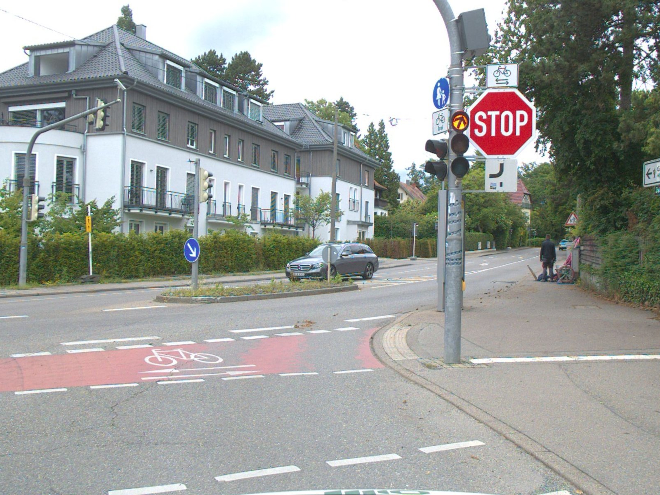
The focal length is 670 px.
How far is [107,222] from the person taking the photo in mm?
35502

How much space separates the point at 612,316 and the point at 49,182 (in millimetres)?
29872

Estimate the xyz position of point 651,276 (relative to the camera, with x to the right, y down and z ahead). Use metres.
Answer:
(7.45, 0.65, 15.30)

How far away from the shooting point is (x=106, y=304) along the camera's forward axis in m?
16.6

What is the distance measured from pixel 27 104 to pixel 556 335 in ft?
116

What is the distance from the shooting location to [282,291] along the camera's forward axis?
1925cm

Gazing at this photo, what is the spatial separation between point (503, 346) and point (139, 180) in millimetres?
30140

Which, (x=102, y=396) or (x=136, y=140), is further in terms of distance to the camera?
(x=136, y=140)

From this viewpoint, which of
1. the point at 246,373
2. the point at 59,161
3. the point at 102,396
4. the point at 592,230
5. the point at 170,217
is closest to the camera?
the point at 102,396

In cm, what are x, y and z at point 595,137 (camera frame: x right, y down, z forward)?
(726, -287, 1803)

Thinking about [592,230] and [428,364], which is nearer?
[428,364]

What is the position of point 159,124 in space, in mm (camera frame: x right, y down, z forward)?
(-9766, -6706, 38287)

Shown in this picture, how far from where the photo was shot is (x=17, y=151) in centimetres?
3460

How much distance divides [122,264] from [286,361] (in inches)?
841

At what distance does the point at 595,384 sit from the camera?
749cm

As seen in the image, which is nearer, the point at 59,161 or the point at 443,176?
the point at 443,176

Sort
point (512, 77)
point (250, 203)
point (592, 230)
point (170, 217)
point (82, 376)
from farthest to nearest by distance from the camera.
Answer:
point (250, 203) > point (170, 217) > point (592, 230) > point (512, 77) > point (82, 376)

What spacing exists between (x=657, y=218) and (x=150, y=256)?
2110 cm

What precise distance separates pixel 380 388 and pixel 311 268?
18019 mm

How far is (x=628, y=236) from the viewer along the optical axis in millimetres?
16660

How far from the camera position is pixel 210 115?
42334 mm

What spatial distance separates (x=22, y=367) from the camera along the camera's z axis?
8.14 m

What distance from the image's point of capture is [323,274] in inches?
991
